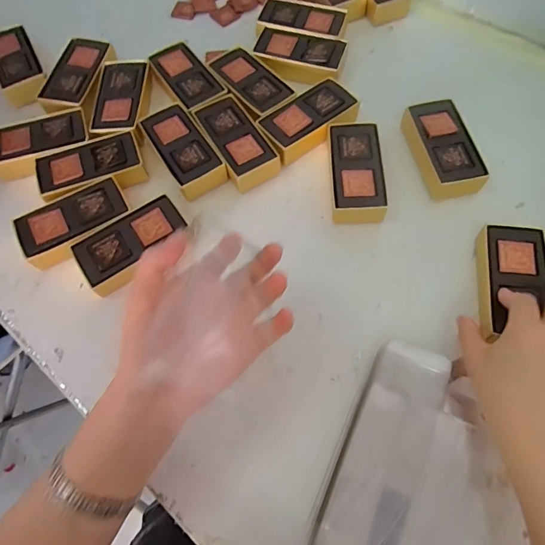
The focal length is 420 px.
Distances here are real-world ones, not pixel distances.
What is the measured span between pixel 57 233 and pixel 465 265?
418 millimetres

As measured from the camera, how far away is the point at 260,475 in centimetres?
35.8

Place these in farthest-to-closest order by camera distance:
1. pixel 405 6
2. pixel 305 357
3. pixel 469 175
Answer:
1. pixel 405 6
2. pixel 469 175
3. pixel 305 357

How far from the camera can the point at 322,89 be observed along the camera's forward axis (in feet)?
1.630

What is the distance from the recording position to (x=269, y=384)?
1.262ft

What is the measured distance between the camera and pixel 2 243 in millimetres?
456

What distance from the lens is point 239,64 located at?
1.704ft

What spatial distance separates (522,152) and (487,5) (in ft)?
0.766

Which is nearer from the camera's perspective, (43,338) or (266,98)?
(43,338)

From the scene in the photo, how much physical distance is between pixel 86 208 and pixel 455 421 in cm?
40.5

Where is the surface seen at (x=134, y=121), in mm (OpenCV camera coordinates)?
(-163, -179, 491)

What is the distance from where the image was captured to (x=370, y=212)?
449mm

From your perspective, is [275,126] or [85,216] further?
[275,126]

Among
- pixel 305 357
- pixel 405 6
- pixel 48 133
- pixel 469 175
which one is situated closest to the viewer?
pixel 305 357

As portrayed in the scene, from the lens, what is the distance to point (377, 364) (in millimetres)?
370

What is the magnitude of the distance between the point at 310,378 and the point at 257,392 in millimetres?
51

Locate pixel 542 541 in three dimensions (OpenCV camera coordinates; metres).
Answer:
(0.174, 0.174, 0.268)

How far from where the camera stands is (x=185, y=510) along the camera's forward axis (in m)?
0.347

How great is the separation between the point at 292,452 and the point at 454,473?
131 mm

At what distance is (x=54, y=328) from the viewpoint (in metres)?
0.422

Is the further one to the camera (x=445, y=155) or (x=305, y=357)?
(x=445, y=155)

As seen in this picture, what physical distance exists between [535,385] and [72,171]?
1.582ft

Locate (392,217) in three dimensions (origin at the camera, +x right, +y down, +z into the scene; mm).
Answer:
(130, -60, 450)
